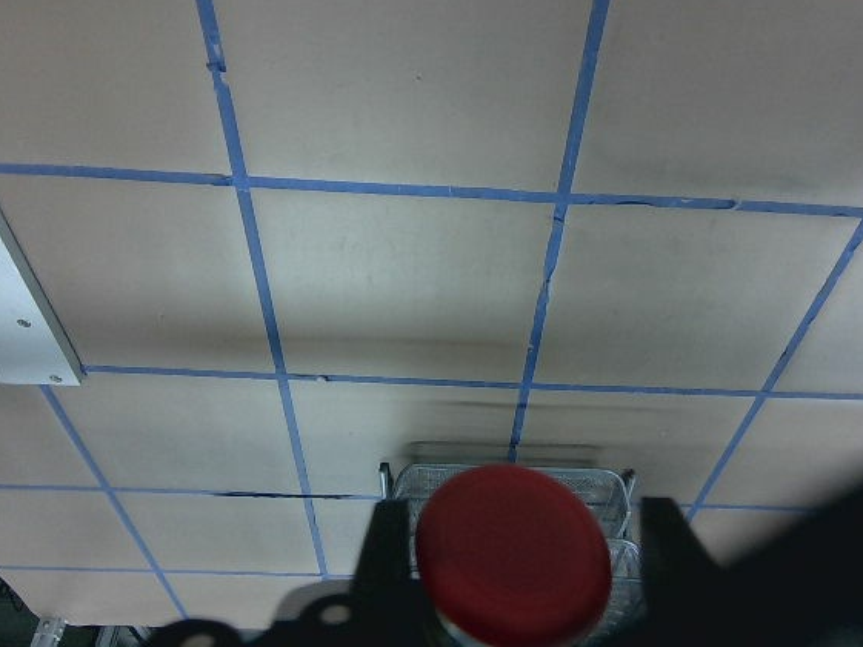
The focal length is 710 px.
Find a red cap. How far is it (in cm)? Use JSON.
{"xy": [513, 555], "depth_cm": 12.4}
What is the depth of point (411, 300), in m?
0.616
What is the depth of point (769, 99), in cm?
47.4
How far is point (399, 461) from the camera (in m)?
0.807
